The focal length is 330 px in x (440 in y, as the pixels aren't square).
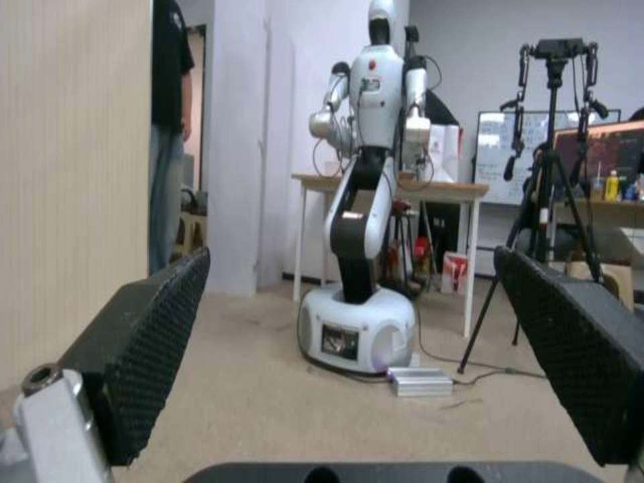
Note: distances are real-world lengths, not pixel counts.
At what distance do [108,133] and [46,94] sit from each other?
0.205 metres

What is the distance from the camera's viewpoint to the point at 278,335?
1.655 m

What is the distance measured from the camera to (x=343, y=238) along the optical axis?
136.4 centimetres

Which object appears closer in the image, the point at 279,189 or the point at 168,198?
the point at 168,198

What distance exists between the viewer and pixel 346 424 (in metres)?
1.018

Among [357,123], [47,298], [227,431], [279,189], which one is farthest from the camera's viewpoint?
[279,189]

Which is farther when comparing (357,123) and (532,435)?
(357,123)

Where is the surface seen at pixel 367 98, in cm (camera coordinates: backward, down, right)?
(-148.8, -48.4, 18.8)

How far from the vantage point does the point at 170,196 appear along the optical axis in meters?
1.620

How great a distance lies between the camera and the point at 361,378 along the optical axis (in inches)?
52.22

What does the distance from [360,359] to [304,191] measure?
111.2 centimetres

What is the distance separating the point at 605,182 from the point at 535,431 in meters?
1.714

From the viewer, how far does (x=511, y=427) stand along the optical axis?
108.9cm

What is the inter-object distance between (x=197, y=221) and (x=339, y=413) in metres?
1.813

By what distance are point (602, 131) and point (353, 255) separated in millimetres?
2228

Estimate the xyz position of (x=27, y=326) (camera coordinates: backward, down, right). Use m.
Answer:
(-1.038, 0.201, -0.947)

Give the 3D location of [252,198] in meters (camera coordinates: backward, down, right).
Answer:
(-2.223, -0.218, -0.492)

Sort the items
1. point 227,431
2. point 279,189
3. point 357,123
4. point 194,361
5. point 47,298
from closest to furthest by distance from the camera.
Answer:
point 227,431 → point 47,298 → point 194,361 → point 357,123 → point 279,189

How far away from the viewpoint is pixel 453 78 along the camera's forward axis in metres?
4.076

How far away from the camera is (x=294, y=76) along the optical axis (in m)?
2.745

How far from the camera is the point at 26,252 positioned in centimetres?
103.0

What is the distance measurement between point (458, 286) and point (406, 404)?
6.038 feet
